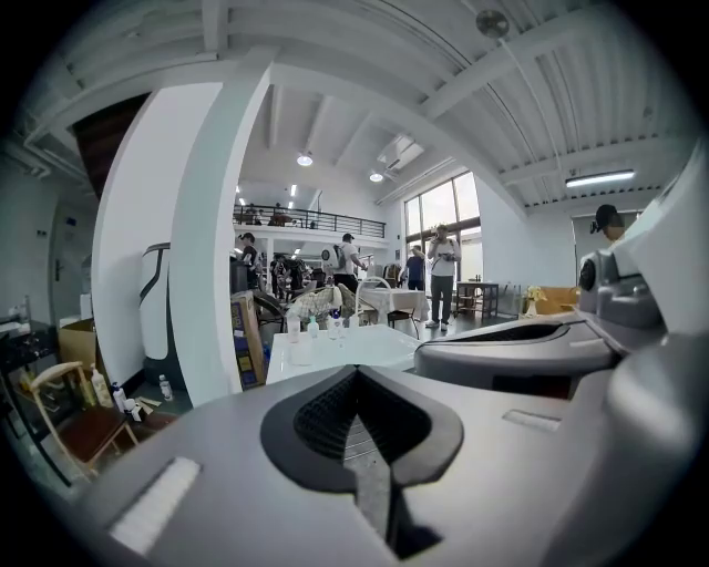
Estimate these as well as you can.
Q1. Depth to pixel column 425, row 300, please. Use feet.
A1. 7.0 feet from the camera.

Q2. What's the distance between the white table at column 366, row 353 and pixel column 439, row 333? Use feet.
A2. Approximately 7.8 feet.

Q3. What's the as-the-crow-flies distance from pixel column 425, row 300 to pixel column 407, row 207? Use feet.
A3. Around 21.1 feet, point to point.

